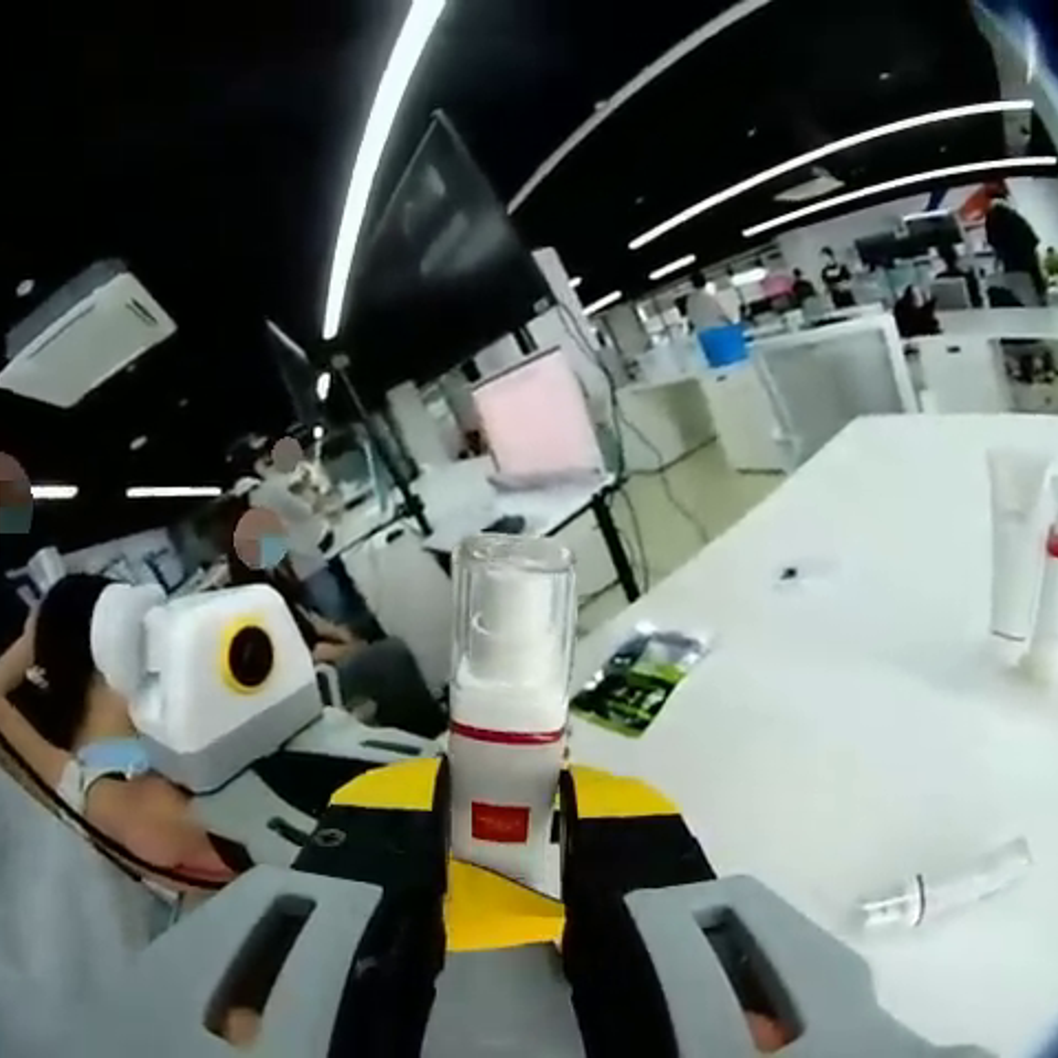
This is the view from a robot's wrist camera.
(1) What gripper opening do I need for the bottle @ (512, 638)? Measure in centimetres.
Solution: 2.7 cm
(2) Which is farther away in this picture, the monitor @ (450, 281) or the bottle @ (512, 638)?
Solution: the monitor
(3) What's the distance between the bottle @ (512, 638) and the monitor @ (450, 281)? Measure in centimetres.
Solution: 76.2 cm
